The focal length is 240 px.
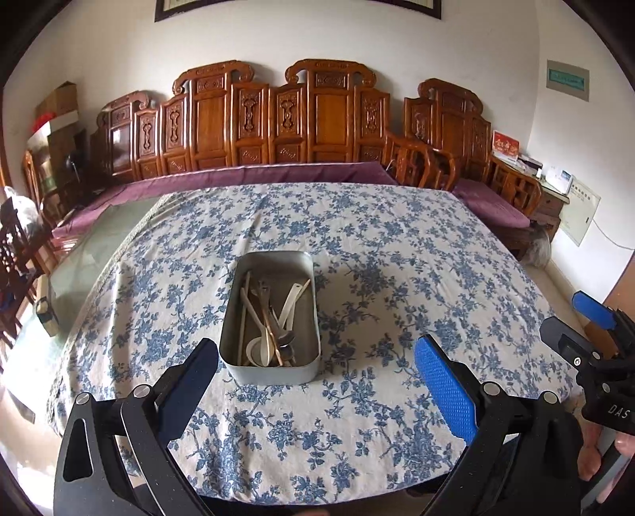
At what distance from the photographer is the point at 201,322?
1.162ft

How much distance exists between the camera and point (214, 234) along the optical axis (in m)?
0.539

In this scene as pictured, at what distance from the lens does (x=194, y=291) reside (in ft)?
1.322

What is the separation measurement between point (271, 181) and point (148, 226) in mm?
639

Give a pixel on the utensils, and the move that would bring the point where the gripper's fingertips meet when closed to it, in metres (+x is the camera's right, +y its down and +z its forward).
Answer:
(270, 318), offset (-0.066, 0.033, 0.207)

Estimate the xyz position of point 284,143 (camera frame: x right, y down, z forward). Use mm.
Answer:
(-185, -727, 1255)

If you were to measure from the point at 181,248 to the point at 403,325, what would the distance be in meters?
0.486

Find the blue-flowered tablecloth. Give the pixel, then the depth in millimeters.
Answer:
(397, 254), 503 millimeters

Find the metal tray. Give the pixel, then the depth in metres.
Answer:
(271, 371), 0.258 metres

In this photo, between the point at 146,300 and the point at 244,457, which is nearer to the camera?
the point at 244,457

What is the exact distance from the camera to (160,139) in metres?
1.144

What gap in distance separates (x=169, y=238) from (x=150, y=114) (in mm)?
1276

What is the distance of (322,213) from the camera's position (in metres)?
0.621

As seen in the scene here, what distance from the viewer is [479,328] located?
0.355 m

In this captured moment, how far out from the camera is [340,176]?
114.6 centimetres

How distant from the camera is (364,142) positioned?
127.5cm

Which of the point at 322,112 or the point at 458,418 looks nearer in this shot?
the point at 458,418

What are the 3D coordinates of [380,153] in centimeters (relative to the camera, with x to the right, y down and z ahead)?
(38.1, -70.2, 130.9)

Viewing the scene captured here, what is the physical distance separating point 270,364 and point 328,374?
79mm

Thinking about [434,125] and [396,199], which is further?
[434,125]
